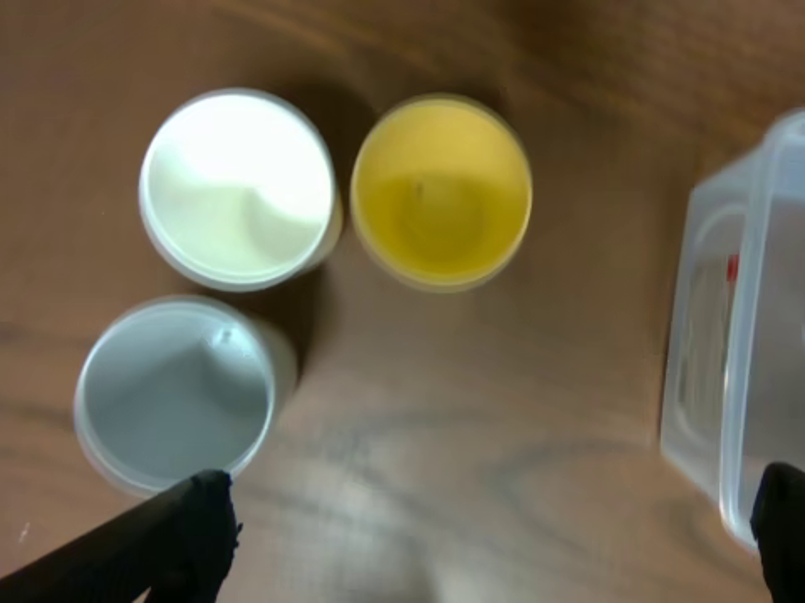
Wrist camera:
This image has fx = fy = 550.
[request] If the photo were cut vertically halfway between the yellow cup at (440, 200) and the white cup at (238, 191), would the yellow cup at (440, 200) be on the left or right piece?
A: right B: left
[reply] A
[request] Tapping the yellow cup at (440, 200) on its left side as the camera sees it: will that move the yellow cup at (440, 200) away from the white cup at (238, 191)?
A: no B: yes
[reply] B
